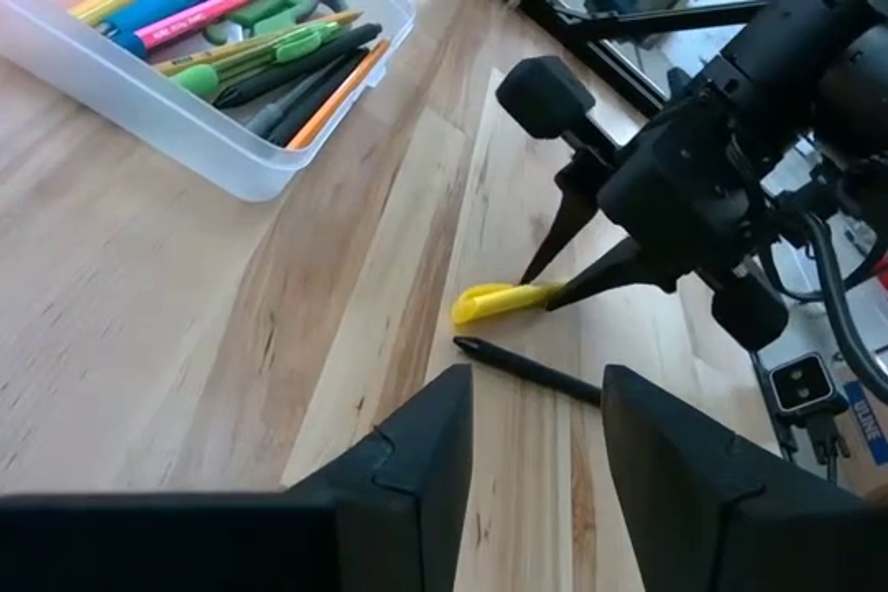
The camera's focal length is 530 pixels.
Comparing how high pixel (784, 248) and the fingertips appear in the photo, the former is higher.
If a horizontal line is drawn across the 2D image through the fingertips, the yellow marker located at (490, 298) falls above it.
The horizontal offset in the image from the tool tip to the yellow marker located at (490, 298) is 0.6 inches to the left.
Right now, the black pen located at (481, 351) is 6.2 inches from the gripper tips.
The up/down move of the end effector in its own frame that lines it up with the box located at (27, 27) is 3.2 inches up.
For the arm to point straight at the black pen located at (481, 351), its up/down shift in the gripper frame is 2.3 inches down.
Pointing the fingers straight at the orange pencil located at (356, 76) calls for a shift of 3.6 inches to the left and 2.9 inches up.
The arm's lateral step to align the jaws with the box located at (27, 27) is 6.8 inches to the left.
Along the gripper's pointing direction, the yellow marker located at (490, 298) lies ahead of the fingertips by 6.8 inches.
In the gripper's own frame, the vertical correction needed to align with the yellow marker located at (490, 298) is 1.6 inches down.
